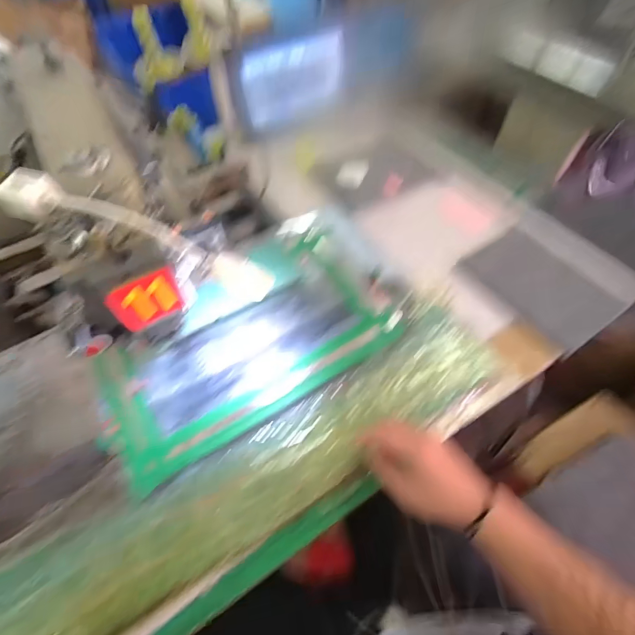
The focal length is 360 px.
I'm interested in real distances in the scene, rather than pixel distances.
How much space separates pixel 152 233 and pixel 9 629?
0.45 meters

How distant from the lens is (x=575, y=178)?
53.13 inches

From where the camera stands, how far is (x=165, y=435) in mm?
498

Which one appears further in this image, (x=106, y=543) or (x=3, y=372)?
(x=3, y=372)

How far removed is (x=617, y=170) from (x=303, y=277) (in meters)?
1.58

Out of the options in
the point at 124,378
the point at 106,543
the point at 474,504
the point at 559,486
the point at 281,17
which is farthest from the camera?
the point at 281,17

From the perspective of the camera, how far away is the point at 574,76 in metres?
1.15

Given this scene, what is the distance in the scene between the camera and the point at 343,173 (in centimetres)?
77.6

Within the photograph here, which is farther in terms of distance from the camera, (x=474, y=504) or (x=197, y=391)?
(x=197, y=391)

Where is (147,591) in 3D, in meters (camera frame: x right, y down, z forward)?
(-0.194, 0.312, 0.403)

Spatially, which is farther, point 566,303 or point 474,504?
point 566,303

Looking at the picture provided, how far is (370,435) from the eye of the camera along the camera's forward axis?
478mm

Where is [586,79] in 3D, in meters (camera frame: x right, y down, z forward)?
(0.839, -0.742, 1.116)

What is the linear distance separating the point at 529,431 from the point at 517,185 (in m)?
0.81

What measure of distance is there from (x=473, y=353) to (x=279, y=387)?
294mm

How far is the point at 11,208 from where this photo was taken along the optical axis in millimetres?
388

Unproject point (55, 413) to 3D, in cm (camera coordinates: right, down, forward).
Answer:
(-38.0, 13.8, 51.0)

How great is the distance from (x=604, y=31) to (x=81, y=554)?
186.5 cm

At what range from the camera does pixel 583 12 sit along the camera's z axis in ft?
4.06

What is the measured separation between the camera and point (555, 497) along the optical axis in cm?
76.7

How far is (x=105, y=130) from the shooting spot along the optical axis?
22.00 inches

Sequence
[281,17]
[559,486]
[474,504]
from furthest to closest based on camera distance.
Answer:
[281,17] → [559,486] → [474,504]

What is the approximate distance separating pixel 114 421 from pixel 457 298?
570 mm
